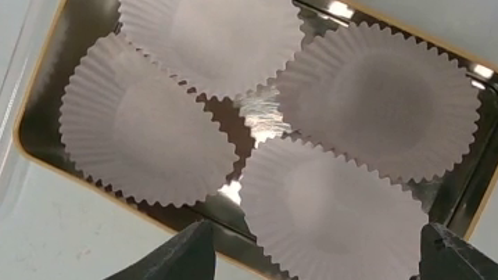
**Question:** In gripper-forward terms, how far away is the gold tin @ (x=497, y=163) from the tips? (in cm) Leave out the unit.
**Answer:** 6.1

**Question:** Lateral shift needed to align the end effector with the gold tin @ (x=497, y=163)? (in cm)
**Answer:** right by 7.3

